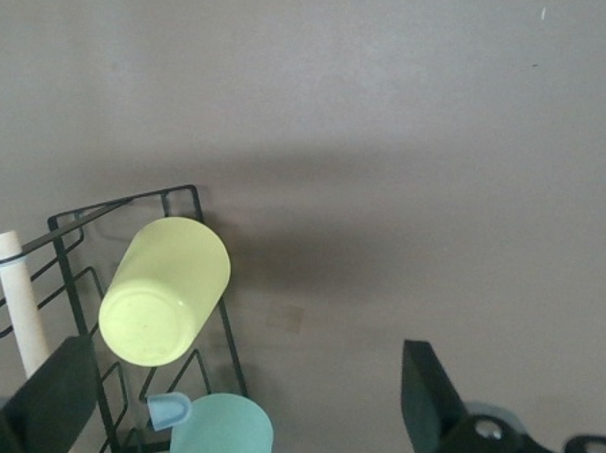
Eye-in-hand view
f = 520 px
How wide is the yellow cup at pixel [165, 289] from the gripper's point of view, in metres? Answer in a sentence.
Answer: The span of the yellow cup at pixel [165, 289] from edge to edge is 0.064 metres.
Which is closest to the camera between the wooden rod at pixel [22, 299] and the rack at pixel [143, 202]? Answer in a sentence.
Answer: Between the rack at pixel [143, 202] and the wooden rod at pixel [22, 299], the nearer to the camera turns out to be the wooden rod.
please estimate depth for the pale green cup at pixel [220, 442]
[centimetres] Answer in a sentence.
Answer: Measured from the camera, the pale green cup at pixel [220, 442] is 33.6 centimetres away.
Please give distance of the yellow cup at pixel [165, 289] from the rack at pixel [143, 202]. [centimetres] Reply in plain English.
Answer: Straight-line distance, the yellow cup at pixel [165, 289] to the rack at pixel [143, 202]: 16.2 centimetres.
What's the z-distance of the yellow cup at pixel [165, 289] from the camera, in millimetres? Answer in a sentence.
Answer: The yellow cup at pixel [165, 289] has a depth from the camera of 301 millimetres.
